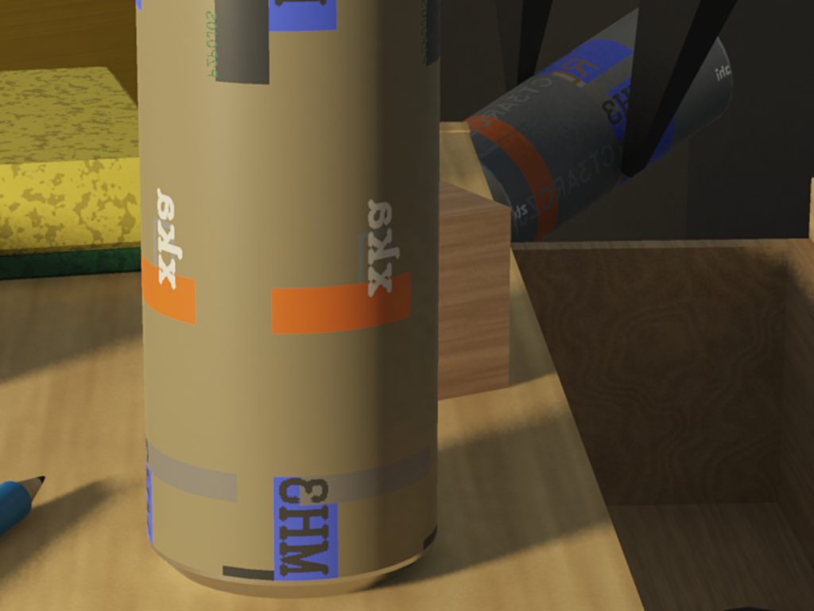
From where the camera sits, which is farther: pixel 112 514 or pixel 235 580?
pixel 112 514

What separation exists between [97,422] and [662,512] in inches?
12.03

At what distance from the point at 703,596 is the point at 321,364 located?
33.7 cm

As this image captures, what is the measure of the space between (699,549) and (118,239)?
221 mm

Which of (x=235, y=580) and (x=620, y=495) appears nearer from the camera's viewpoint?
(x=235, y=580)

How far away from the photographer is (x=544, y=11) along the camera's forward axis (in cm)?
116.0

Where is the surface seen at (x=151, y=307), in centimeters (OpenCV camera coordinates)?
(-4.5, 0.0, 54.5)

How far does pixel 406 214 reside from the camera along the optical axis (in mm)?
535

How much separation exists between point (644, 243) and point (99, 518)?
0.342m

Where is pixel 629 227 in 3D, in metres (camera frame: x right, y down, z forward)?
(0.148, -0.052, 2.055)

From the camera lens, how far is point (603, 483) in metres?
0.915

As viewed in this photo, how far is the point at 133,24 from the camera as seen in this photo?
7.513 feet

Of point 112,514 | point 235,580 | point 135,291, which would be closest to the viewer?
point 235,580

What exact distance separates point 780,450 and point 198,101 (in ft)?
1.396

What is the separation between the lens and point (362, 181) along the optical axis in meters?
0.526

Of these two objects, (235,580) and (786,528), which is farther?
(786,528)

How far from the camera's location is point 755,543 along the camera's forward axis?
2.910ft

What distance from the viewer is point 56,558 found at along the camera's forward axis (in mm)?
567

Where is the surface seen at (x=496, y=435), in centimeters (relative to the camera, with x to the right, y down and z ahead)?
(1.8, 2.7, 63.5)

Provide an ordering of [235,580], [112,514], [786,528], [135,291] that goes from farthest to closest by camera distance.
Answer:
[786,528], [135,291], [112,514], [235,580]

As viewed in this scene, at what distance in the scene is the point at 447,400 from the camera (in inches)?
25.87

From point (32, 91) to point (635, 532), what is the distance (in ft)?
0.721

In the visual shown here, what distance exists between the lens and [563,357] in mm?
903
